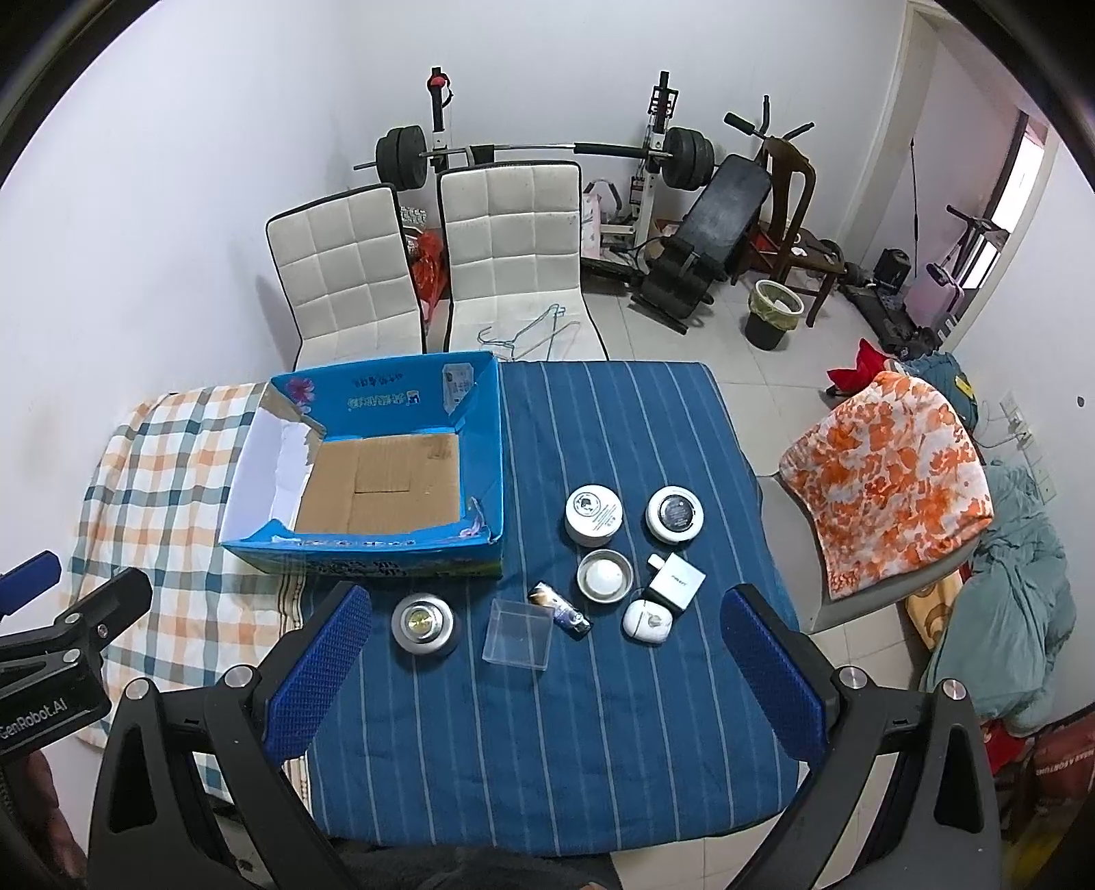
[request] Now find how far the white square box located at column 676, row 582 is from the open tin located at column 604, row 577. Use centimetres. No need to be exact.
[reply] That's roughly 8 cm.
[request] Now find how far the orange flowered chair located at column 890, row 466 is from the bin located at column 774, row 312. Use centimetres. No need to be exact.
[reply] That's roughly 118 cm.
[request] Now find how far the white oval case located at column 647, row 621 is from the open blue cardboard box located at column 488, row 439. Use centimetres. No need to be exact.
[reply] That's roughly 27 cm.
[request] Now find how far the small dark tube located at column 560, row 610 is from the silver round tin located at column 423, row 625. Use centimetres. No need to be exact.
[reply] That's roughly 15 cm.
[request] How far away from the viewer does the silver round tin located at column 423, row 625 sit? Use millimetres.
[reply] The camera is 396 mm from the silver round tin located at column 423, row 625.
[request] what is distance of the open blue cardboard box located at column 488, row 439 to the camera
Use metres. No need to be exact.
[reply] Roughly 0.47 m.
